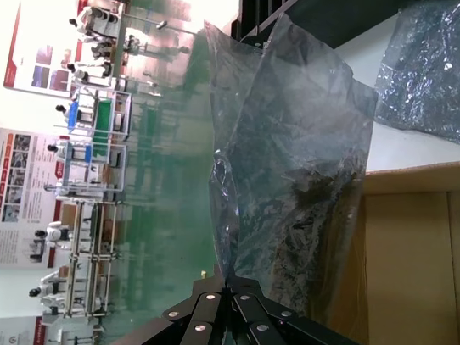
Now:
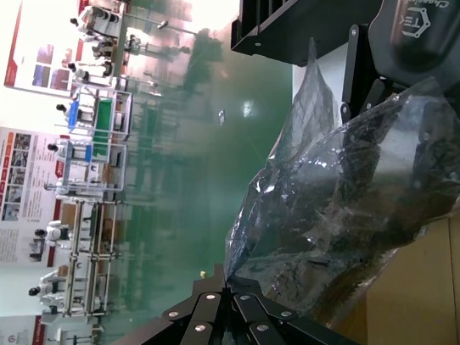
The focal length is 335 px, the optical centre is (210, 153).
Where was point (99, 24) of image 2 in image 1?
[98, 24]
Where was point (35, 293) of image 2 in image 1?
[35, 294]
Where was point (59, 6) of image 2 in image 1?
[58, 7]
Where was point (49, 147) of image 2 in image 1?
[49, 147]
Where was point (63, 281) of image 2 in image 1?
[63, 282]
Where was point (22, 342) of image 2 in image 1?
[23, 343]
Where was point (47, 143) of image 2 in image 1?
[46, 144]
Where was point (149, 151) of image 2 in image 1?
[149, 151]
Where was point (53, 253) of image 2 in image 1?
[53, 254]
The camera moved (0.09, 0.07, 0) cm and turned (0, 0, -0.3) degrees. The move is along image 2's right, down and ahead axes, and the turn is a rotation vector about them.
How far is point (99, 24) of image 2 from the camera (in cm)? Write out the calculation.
In image 1: (98, 24)
Lens distortion: small
With the camera's turn undone = (98, 24) rotated by (0, 0, 0.3) degrees = (99, 23)
Disparity in y = 23 − 24 = -1 px, too small to triangulate
Depth ≈ 442.1 cm
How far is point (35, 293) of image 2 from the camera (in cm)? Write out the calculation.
In image 1: (35, 294)
Lens distortion: small
With the camera's turn undone = (35, 294) rotated by (0, 0, 0.3) degrees = (34, 293)
Disparity in x = 34 − 35 = -1 px, too small to triangulate
Depth ≈ 609.2 cm
